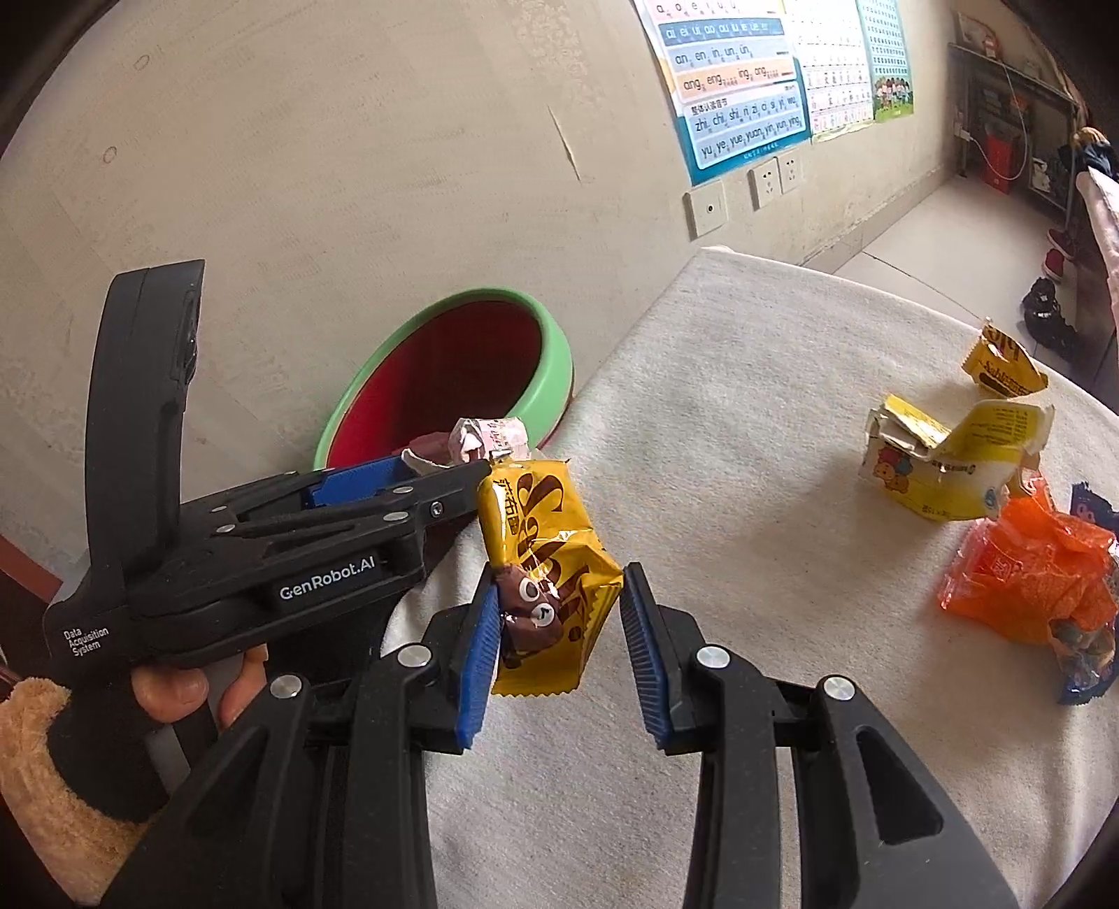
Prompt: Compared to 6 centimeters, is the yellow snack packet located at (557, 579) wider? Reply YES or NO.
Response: NO

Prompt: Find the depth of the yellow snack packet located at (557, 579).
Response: 10.9 centimeters

